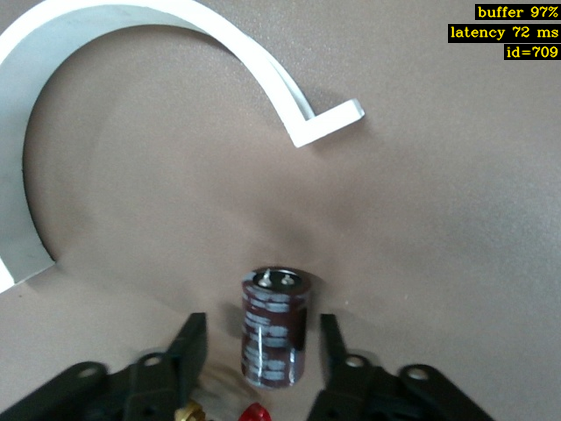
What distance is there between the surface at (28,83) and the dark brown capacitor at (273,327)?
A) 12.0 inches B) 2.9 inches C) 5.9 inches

C)

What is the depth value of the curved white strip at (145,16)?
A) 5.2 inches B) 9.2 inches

A)

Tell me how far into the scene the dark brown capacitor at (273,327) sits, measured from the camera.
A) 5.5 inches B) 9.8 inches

A)

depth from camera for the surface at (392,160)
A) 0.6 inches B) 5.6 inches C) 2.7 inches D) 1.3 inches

B)

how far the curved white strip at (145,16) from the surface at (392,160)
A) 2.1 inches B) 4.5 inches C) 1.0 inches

B)

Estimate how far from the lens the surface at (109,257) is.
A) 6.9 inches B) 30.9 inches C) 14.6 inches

A)

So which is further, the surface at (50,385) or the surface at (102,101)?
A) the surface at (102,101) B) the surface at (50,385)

A)

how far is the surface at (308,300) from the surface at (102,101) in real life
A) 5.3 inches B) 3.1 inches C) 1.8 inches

A)

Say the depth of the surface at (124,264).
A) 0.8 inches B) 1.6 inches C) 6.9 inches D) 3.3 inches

C)

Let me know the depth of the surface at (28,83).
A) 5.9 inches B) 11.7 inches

A)

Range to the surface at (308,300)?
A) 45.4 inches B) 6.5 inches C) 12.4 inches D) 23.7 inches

B)

